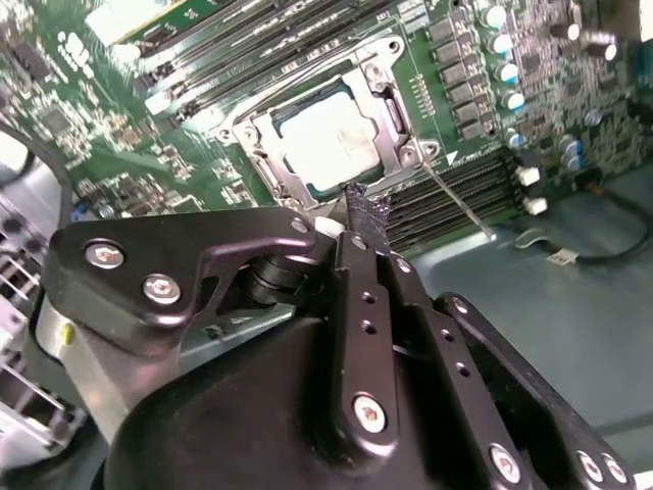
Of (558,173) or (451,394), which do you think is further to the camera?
(558,173)

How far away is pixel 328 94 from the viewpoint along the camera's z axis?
0.20 metres

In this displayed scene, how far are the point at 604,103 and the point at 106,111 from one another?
0.25 meters

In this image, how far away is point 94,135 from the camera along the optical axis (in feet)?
0.69

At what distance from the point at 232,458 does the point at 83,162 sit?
0.706ft

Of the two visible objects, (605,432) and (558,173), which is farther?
(558,173)

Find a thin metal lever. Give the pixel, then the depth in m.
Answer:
[454,199], 0.231 m

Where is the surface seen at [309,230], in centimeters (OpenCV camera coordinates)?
(-0.4, -0.4, 11.3)

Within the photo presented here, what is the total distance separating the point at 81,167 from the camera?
0.22 metres

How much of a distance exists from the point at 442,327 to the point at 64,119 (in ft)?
0.70

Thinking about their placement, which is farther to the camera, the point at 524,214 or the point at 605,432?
the point at 524,214

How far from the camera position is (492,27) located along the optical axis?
0.18m

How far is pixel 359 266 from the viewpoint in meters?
0.10

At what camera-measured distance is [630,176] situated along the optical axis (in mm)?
223

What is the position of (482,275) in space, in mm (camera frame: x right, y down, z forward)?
(87, 18, 223)

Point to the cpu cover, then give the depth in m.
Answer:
(395, 107), 0.200 m

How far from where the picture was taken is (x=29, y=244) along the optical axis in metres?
0.25

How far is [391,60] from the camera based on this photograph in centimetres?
19.0
